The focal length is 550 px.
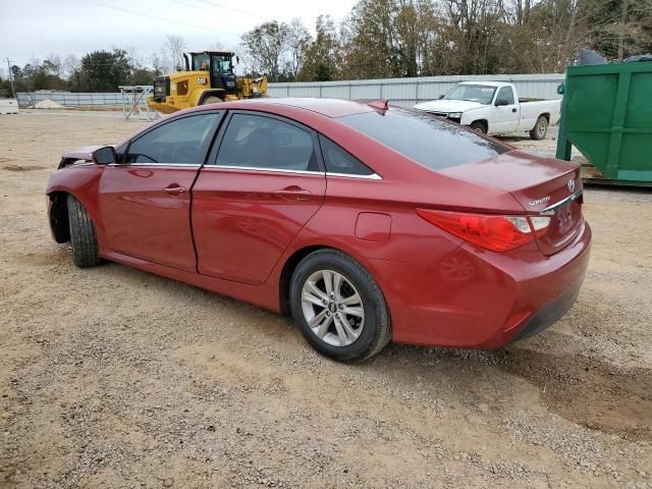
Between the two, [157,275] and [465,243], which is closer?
[465,243]

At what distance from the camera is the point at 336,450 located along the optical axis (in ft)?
8.36

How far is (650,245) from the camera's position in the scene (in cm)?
576

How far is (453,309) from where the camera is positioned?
2742 millimetres

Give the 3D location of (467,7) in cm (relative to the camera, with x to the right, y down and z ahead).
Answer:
(902, -1514, 3488)

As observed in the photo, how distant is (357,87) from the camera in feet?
97.5

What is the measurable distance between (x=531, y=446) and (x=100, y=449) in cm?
202

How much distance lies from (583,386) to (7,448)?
9.80ft

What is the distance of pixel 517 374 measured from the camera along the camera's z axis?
3199mm

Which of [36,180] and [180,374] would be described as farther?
[36,180]

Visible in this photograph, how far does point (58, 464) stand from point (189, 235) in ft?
5.83

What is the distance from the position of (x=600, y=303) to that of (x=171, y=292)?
11.1 ft

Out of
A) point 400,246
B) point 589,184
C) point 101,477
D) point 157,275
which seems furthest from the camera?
point 589,184

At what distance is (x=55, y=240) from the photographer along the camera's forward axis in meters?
5.41

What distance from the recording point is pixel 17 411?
2859 mm

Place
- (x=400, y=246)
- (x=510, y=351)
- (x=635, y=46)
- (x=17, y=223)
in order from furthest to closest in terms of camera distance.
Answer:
1. (x=635, y=46)
2. (x=17, y=223)
3. (x=510, y=351)
4. (x=400, y=246)

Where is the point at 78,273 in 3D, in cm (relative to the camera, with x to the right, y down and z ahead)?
(-222, 26, 489)

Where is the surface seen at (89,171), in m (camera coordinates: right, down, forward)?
(-2.04, -0.63, 4.69)

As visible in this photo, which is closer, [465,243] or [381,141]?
[465,243]

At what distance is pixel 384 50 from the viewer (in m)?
38.4

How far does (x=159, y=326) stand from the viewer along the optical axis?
12.7 ft

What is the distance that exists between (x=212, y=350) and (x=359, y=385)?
1016mm

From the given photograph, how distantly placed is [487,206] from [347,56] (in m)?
39.9
